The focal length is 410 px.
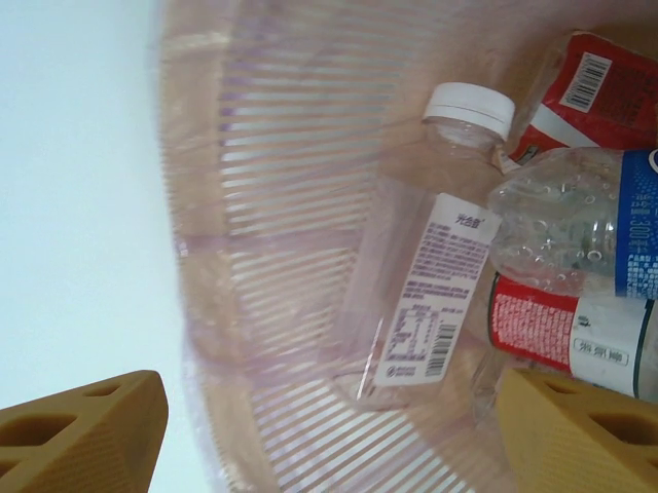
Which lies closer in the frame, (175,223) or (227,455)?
(175,223)

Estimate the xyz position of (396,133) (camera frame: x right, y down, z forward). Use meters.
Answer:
(0.032, -0.055, 0.196)

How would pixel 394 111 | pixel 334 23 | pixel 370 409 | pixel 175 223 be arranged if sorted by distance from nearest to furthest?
pixel 334 23 → pixel 175 223 → pixel 394 111 → pixel 370 409

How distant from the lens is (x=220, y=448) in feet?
0.628

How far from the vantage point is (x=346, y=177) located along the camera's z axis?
0.193 metres

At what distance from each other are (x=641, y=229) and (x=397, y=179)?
0.107 m

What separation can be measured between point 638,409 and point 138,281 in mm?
183

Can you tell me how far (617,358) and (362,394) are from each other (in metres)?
0.120

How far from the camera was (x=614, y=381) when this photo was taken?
17.2cm

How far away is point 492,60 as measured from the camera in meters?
0.195

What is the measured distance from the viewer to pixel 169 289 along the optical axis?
19.0 cm

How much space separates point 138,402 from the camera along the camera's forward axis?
3.25 inches

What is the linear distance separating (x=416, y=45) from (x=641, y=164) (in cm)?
9.3

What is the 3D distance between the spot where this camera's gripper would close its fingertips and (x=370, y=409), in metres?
0.143

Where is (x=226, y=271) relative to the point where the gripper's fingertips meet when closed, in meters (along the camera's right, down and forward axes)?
(-0.046, -0.023, 0.083)

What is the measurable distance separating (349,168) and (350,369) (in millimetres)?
110

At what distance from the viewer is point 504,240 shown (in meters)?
0.176

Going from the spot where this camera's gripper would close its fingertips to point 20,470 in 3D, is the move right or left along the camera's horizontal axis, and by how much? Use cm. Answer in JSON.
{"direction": "left", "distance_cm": 4.4}

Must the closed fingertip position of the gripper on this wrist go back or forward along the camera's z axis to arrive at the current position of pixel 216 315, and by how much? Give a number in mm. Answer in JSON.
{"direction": "forward", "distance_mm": 87}

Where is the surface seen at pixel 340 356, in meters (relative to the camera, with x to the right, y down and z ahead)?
(0.006, 0.061, 0.221)

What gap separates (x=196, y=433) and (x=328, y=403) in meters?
0.067

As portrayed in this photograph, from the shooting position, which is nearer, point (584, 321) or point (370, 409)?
point (584, 321)

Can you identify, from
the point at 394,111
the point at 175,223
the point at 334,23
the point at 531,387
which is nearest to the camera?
the point at 531,387

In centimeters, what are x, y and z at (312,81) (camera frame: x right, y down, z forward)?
(-0.7, -6.3, 15.6)

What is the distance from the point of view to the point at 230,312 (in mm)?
183

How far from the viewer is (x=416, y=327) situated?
0.201 meters

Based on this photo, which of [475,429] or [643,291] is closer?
[643,291]
